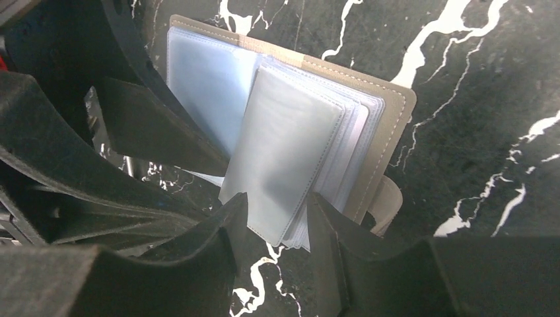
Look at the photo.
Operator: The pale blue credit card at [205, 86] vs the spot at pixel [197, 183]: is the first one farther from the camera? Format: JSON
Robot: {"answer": false}
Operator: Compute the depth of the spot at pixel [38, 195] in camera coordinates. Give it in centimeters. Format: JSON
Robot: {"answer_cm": 10.7}
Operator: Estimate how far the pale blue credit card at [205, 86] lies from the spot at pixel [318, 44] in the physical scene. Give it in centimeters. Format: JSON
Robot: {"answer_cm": 8.2}
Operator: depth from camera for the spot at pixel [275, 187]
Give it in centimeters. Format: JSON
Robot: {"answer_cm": 16.4}
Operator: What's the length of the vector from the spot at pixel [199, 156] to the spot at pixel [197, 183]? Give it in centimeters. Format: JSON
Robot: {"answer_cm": 5.5}
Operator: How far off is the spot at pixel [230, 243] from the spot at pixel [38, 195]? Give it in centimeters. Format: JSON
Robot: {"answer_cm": 7.7}
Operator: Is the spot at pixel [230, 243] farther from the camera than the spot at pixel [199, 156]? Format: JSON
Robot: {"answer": false}
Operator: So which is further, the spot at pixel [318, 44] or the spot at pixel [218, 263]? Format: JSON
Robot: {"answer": "spot at pixel [318, 44]"}
